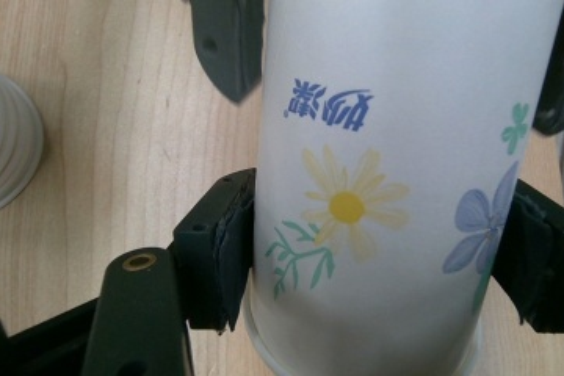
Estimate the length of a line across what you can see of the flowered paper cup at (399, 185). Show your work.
Actual span ≈ 4.5 cm
Edges: (258, 174), (511, 194)
Span in pixels = √((511 − 258)² + (194 − 174)²) = 254 px
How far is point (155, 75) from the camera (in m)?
0.166
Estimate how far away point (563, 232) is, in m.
0.062
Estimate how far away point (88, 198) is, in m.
0.152
